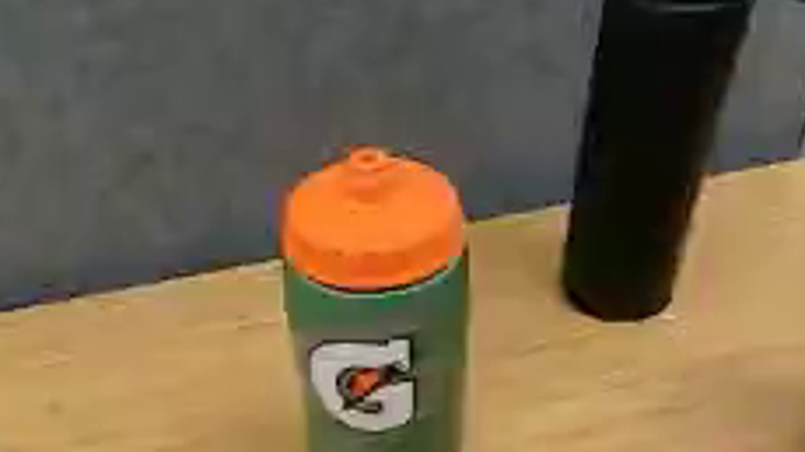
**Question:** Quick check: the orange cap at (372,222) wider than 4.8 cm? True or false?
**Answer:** true

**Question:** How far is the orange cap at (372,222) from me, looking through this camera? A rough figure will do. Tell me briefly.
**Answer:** About 30 cm.

